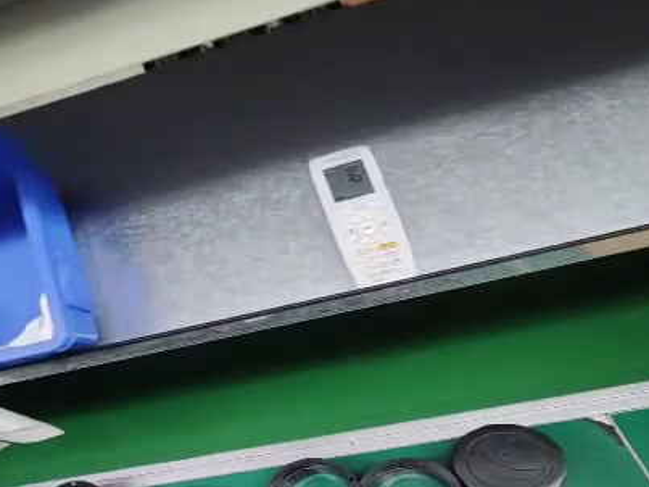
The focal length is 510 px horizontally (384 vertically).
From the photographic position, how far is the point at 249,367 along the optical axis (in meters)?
0.947

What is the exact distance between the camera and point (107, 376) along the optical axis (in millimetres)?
993

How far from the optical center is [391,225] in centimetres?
42.8

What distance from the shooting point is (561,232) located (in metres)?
0.425

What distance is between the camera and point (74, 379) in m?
1.017

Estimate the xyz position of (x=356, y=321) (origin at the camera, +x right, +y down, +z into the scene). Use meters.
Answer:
(0.057, 0.181, 0.902)

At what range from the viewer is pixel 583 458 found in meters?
0.572

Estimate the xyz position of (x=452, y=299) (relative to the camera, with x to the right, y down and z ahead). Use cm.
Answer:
(21.7, 12.6, 88.9)

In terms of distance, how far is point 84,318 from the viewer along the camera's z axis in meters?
0.417

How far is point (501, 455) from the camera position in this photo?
1.764 feet

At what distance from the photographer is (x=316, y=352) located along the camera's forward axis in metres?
0.912
